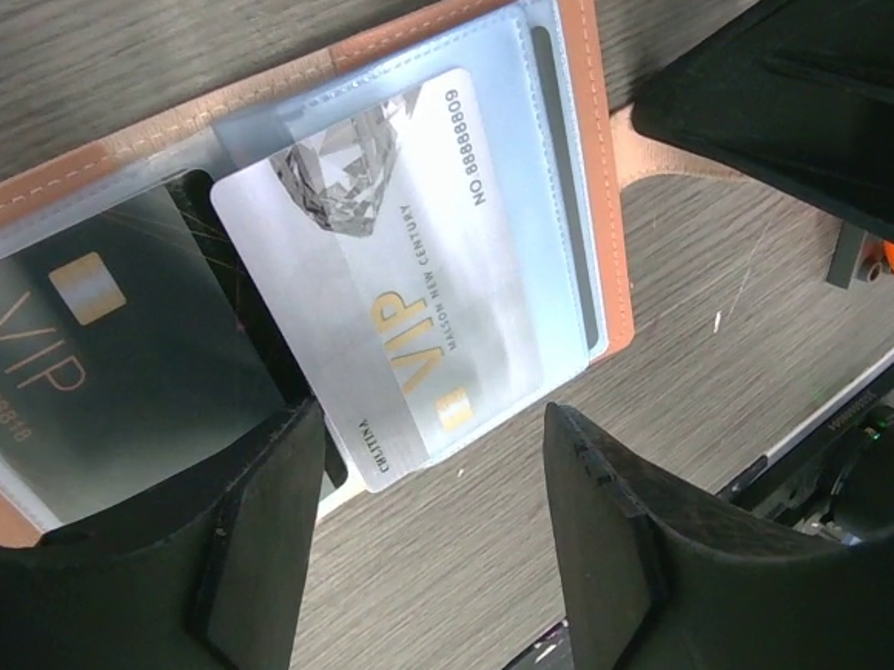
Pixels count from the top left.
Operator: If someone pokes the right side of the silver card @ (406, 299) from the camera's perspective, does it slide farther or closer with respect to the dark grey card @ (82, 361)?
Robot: Closer
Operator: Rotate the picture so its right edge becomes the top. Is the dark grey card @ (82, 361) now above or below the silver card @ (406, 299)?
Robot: Below
